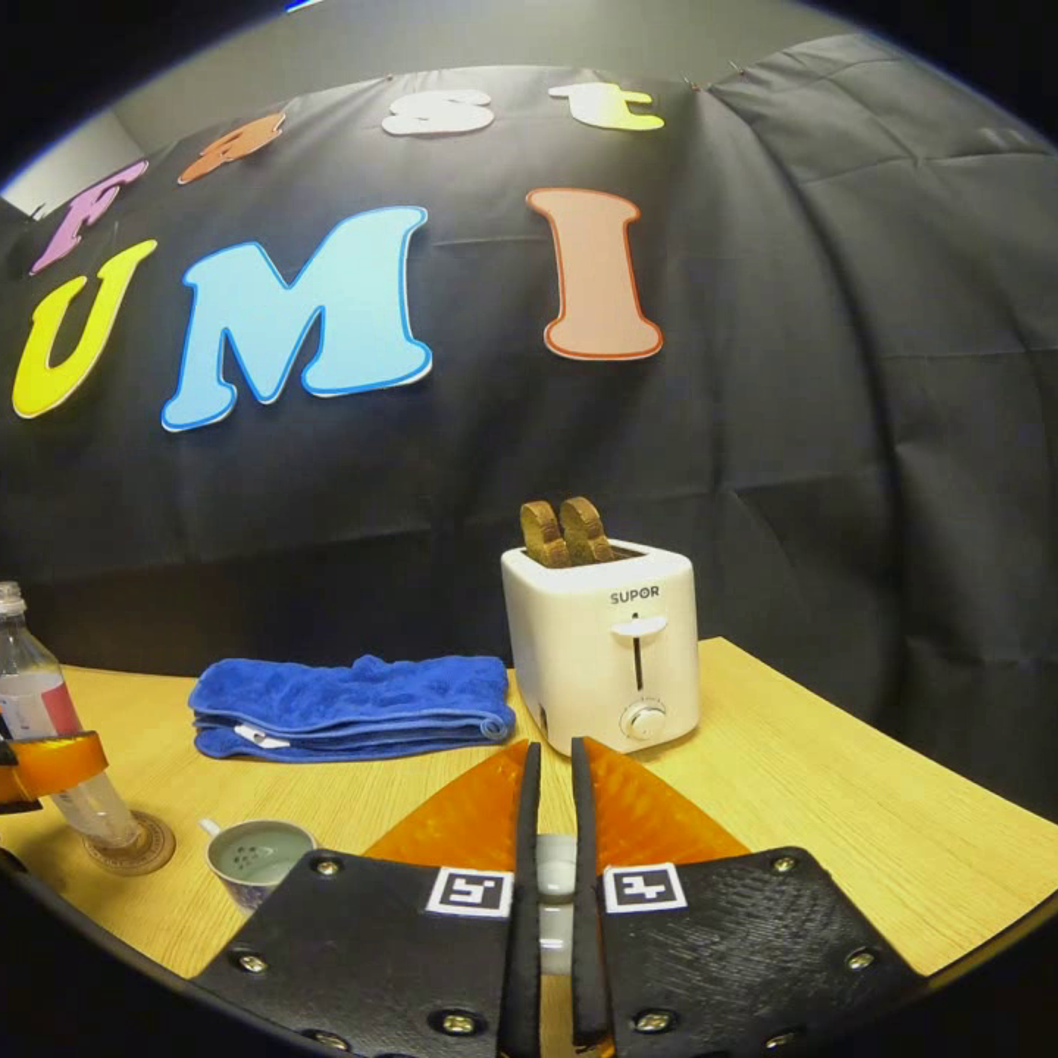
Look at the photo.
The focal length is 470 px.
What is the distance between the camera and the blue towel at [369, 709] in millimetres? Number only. 355
